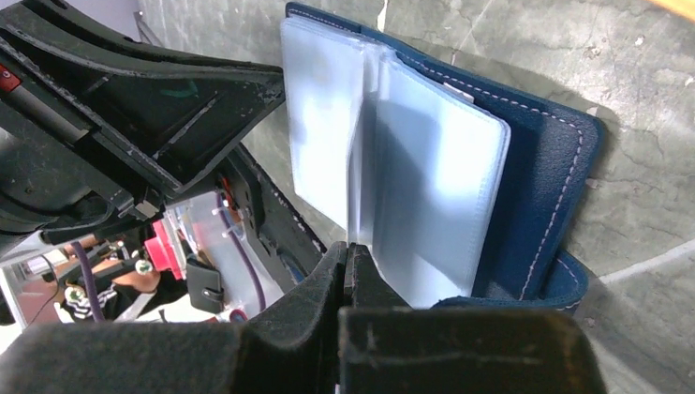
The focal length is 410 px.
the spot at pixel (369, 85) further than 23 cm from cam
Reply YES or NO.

NO.

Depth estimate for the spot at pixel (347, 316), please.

Roughly 3.4 cm.

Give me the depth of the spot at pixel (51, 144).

Roughly 18.0 cm.

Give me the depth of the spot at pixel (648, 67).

Roughly 8.3 cm.

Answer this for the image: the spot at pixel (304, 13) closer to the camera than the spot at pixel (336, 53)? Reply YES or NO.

NO.

